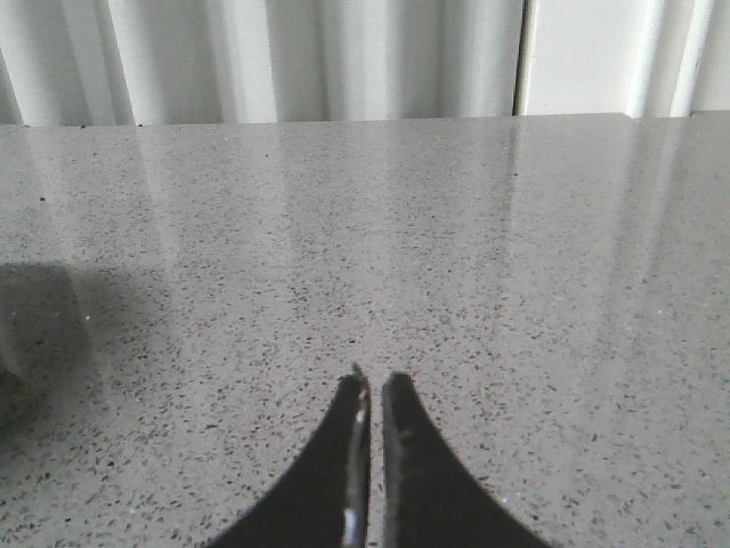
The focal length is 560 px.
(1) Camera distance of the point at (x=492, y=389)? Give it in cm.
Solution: 23.0 centimeters
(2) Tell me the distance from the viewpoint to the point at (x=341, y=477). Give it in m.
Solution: 0.076 meters
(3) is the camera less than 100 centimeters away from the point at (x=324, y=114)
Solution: yes
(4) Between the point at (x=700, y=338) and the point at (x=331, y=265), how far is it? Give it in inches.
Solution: 7.6 inches
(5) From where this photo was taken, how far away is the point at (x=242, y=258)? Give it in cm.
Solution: 34.1 centimeters
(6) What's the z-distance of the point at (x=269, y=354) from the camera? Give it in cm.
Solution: 25.5 centimeters
